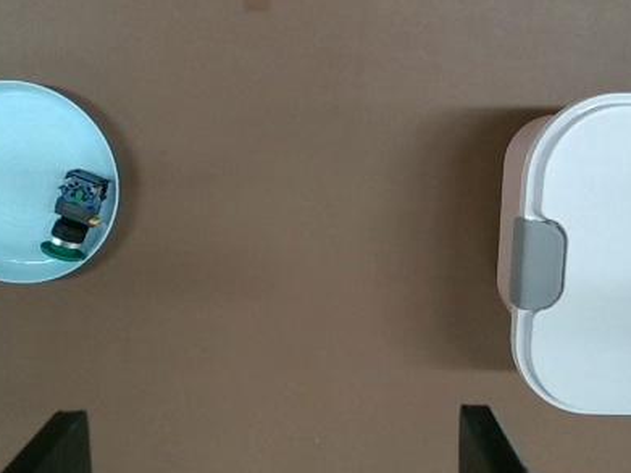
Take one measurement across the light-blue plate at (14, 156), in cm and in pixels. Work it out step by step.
Physical span ≈ 18.4 cm
Endpoints: (14, 81), (14, 281)
Span in the image = 281 − 81 = 200 px
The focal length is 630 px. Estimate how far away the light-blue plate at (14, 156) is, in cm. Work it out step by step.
Distance = focal length × physical span ÷ span in the image = 630 × 18.4 ÷ 200 = 58.0 cm
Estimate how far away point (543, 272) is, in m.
0.443
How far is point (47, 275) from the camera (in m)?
0.574
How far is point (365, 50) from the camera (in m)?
0.563
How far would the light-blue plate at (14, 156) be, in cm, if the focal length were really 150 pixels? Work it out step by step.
Distance = focal length × physical span ÷ span in the image = 150 × 18.4 ÷ 200 = 13.8 cm
